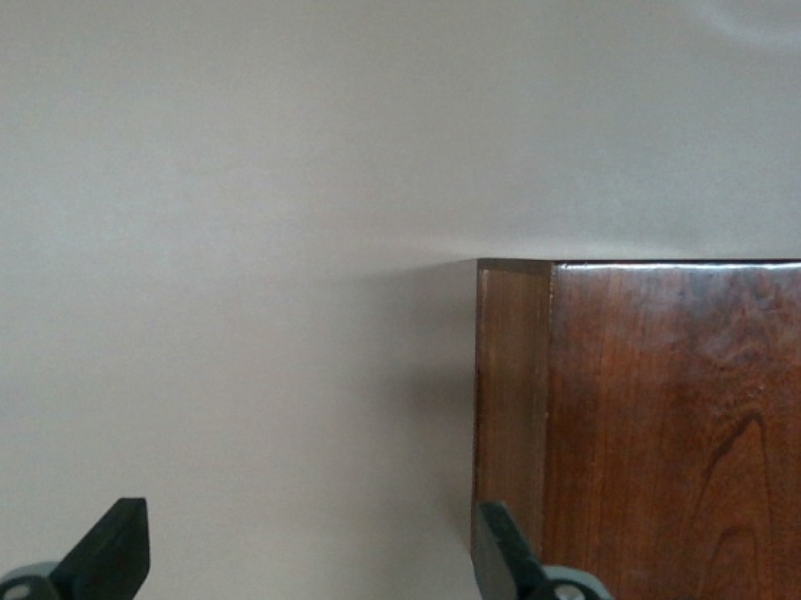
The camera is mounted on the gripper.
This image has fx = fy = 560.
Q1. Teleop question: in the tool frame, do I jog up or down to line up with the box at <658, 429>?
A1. Down

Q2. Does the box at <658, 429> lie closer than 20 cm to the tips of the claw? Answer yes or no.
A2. No

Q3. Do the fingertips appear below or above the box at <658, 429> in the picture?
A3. Below

